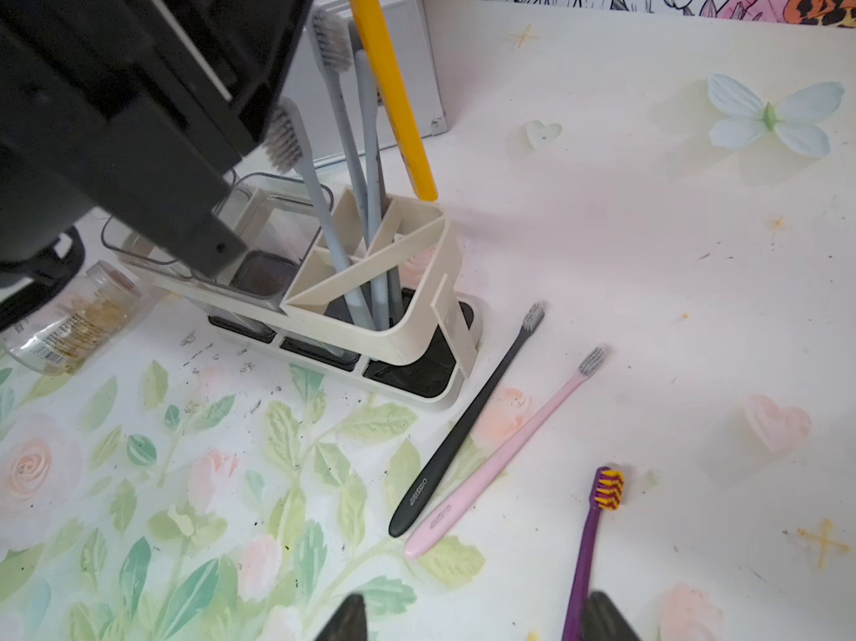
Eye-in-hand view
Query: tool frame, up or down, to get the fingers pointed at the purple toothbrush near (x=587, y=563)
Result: Down
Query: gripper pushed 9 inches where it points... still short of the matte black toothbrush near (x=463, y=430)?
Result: Nope
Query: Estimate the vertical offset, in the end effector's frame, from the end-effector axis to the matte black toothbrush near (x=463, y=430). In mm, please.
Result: Down: 84 millimetres
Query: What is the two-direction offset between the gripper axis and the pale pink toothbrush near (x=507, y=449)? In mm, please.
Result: Right: 22 millimetres and down: 91 millimetres
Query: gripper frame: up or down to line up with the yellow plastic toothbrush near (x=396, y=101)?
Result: Up
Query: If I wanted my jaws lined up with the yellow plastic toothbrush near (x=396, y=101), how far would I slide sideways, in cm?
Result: Left: 3.1 centimetres
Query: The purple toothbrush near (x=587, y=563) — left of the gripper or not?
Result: Nope
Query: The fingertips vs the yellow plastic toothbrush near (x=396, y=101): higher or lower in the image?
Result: Lower
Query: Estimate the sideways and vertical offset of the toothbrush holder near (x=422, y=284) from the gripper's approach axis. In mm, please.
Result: Left: 27 millimetres and up: 26 millimetres
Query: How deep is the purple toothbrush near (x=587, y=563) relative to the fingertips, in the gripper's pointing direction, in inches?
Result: 4.7 inches
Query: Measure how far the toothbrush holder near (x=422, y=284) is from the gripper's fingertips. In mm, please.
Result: 152 millimetres
